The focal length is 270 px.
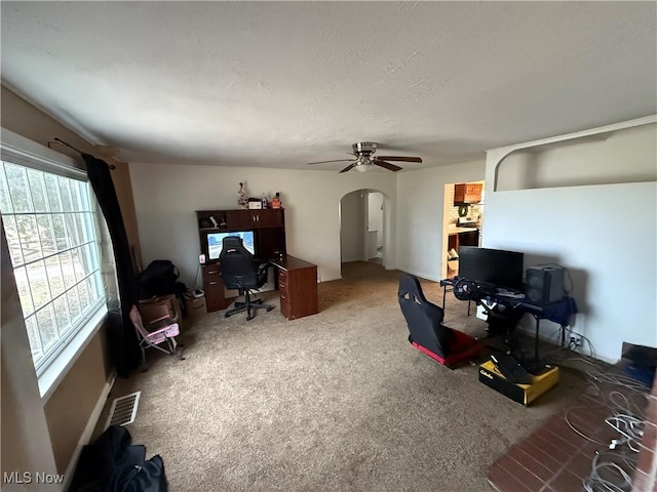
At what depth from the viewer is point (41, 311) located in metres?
1.80

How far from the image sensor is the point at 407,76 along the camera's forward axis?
4.82 feet

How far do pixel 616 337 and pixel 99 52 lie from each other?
15.1 feet

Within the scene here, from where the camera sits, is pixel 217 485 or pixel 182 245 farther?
pixel 182 245

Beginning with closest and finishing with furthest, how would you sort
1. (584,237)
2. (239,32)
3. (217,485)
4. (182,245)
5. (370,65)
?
(239,32) < (370,65) < (217,485) < (584,237) < (182,245)

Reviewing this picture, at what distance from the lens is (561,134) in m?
2.83

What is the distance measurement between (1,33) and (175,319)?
2.91m

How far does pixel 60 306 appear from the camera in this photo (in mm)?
2053

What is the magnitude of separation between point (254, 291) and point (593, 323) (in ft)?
15.9

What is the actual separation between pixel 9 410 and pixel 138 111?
6.19 ft

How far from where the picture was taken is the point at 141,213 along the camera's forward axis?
4215mm

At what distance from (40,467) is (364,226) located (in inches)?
274

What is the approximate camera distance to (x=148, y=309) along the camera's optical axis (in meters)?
3.25

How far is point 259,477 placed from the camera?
1666 mm

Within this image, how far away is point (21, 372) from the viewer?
1.31 m

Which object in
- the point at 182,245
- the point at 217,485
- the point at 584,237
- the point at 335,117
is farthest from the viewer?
the point at 182,245

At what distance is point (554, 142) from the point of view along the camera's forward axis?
3016mm

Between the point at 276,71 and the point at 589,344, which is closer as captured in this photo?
the point at 276,71

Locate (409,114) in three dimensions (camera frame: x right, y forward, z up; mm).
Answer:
(634, 2094, 1038)

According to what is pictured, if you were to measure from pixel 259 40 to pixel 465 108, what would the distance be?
1.57 meters

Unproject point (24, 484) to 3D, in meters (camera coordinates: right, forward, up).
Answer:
(-1.42, 1.24, -1.11)

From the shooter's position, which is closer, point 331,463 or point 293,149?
point 331,463

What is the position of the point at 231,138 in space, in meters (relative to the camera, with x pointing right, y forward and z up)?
(-1.00, 2.74, 1.11)
